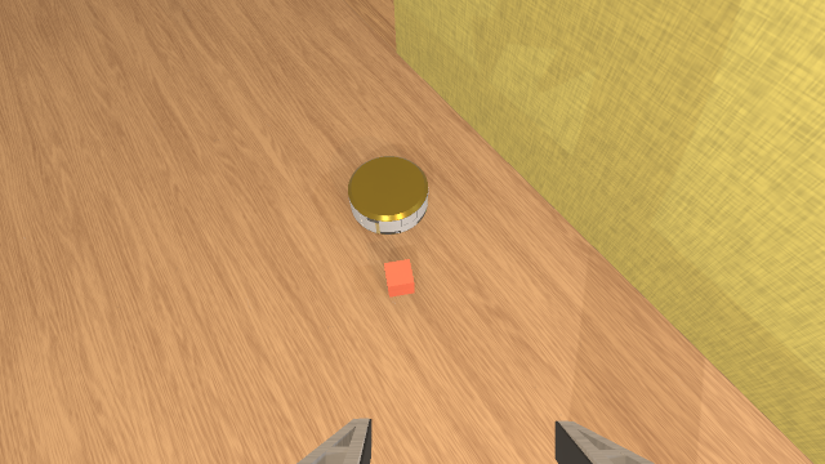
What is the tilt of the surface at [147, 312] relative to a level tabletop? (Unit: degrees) Approx. 0°
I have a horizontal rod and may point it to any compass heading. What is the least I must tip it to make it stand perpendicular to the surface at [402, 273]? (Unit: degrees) Approx. 90°
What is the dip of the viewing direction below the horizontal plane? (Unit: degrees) Approx. 59°
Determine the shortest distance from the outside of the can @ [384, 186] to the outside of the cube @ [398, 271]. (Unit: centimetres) Approx. 4 centimetres
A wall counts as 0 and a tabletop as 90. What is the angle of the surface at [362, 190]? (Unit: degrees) Approx. 90°
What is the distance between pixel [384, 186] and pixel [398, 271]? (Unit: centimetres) Approx. 10 centimetres
